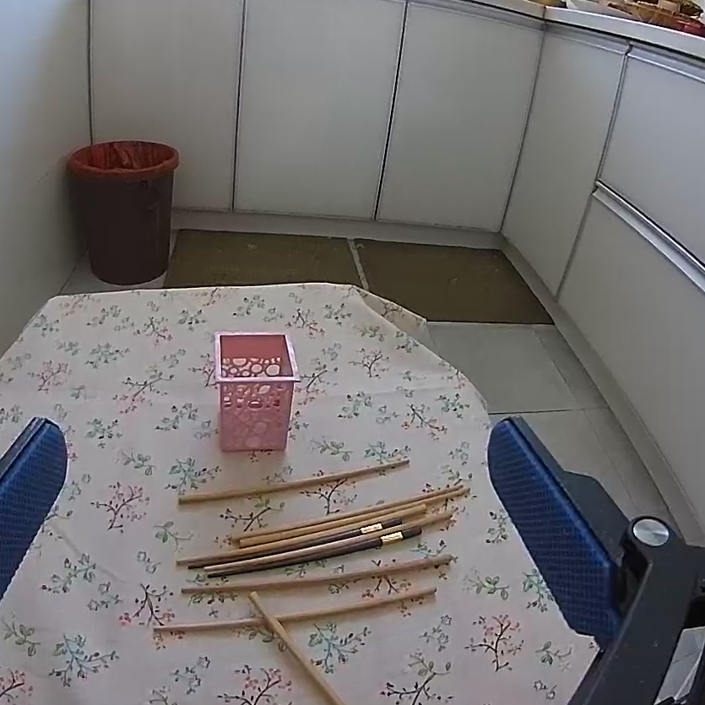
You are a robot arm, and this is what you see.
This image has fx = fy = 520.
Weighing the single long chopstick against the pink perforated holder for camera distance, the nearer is the single long chopstick.
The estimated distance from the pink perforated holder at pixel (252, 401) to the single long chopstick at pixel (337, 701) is 28.2 centimetres.
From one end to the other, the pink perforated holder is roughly 12.4 centimetres.
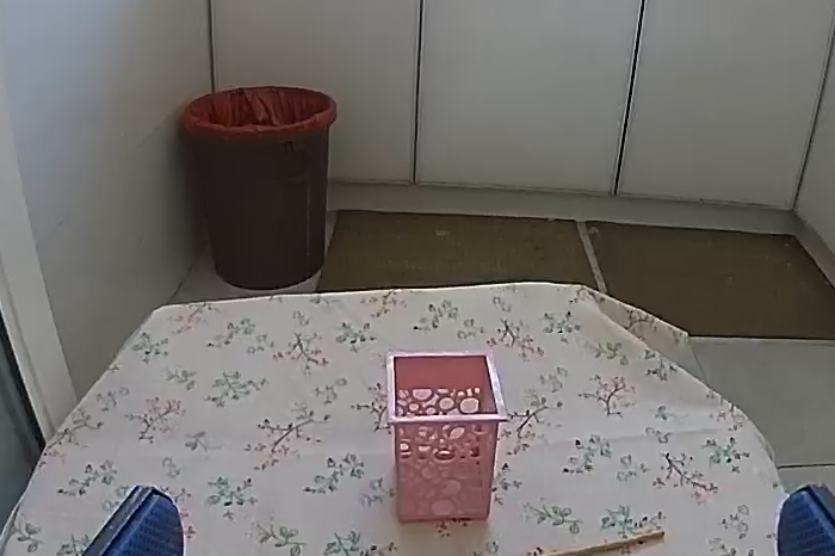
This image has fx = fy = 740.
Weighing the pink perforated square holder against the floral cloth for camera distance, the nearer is the pink perforated square holder.
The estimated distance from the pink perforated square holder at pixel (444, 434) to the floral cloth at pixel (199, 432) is 23.6 centimetres.
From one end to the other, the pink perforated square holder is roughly 12.4 centimetres.
